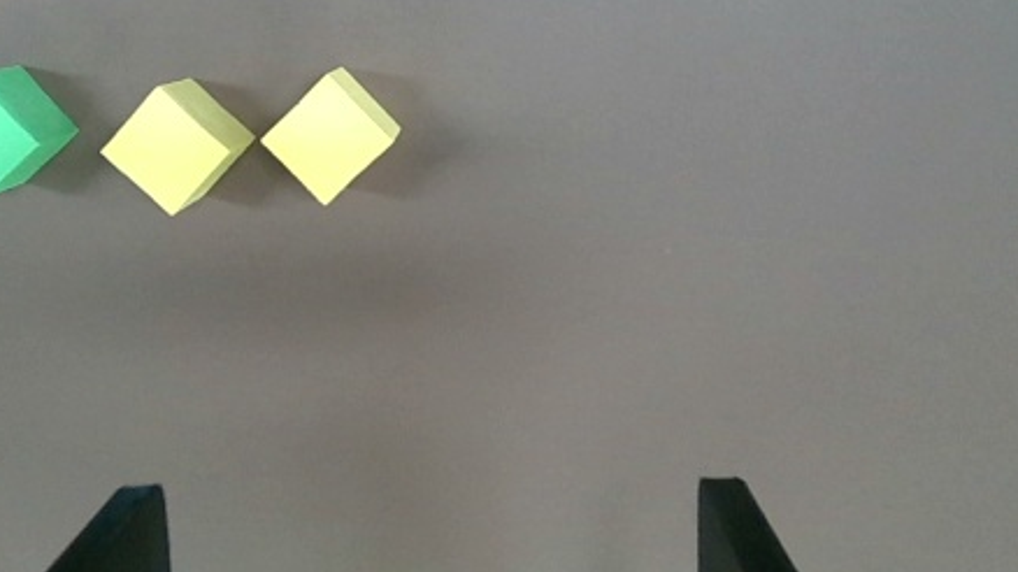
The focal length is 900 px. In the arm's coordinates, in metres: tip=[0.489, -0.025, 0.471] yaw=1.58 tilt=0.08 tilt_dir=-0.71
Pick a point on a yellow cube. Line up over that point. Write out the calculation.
Yellow cube: pixel (335, 131)
Going straight down, the gripper lands at: (508, 132)
Gap right in the picture ≈ -0.108 m
Gap up in the picture ≈ 0.010 m
Picture right, in the arm's axes = (cos(yaw), sin(yaw)) = (cos(1.58), sin(1.58)) = (-0.009, 1.000)
Picture up, in the arm's axes = (-sin(yaw), cos(yaw)) = (-1.000, -0.009)
Move = gap right × picture right + gap up × picture up = -0.108 × (-0.009, 1.000) + 0.010 × (-1.000, -0.009) = (-0.009, -0.108) m
Goal = tip + move = (0.489, -0.025) + (-0.009, -0.108) = (0.480, -0.133) m
Distance to move = √((-0.009)² + (-0.108)²) = 0.108 m
Lined up before moving (within 0.02 m)? 0.108 ≥ 0.02, so no
